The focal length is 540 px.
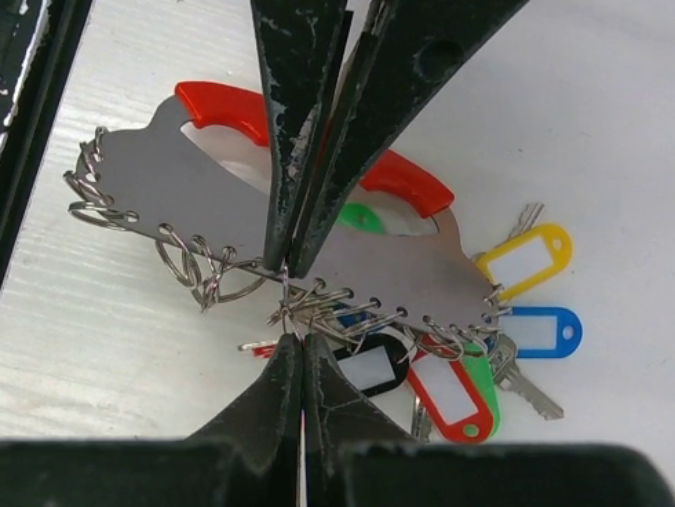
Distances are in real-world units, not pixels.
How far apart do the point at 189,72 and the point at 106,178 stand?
0.09m

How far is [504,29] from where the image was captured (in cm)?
24.9

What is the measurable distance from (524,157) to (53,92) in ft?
0.65

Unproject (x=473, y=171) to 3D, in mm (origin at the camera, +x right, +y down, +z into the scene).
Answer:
(59, -35, 238)

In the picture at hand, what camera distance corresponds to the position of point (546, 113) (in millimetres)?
248

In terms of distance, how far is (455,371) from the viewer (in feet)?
0.71

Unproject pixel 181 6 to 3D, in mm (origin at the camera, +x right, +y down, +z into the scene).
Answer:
(-65, -103, 225)

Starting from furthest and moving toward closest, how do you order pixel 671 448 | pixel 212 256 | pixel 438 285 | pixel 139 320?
pixel 671 448
pixel 139 320
pixel 438 285
pixel 212 256

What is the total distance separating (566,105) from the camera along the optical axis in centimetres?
25.0

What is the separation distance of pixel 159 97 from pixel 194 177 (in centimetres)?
7.4

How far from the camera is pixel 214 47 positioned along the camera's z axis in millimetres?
225

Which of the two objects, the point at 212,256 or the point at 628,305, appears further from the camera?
the point at 628,305

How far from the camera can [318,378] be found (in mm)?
106

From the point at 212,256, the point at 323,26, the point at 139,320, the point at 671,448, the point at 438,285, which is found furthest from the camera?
the point at 671,448

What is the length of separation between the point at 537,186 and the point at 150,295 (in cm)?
17.1

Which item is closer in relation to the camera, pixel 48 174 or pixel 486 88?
pixel 48 174

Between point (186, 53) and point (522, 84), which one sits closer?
point (186, 53)

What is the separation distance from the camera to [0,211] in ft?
0.66

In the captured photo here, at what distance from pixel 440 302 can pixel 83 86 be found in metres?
0.16

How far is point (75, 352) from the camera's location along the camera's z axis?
0.656 feet

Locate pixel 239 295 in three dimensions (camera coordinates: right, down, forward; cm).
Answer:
(-3.8, 1.6, 20.7)

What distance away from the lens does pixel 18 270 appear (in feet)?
0.66
